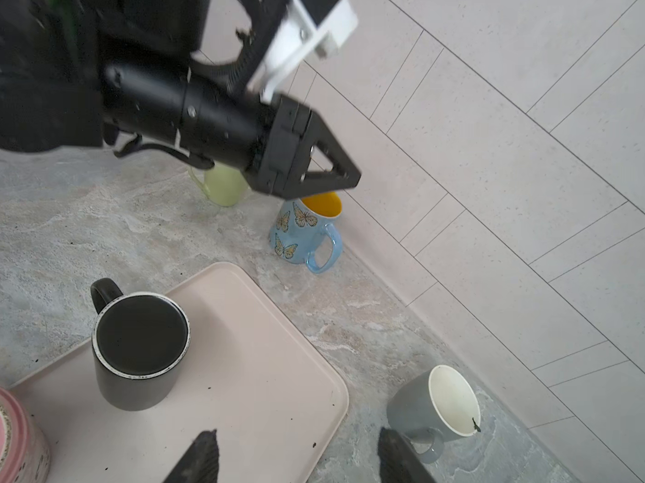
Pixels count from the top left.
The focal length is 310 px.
Starting from the middle of the photo, should the arm slide left or right to touch the handle seen at column 106, row 291?
(a) right
(b) left
=> b
Pushing the handle seen at column 106, row 291 from its right side in the image, would it travel toward the edge or the middle of the photo?
(a) the edge
(b) the middle
=> a
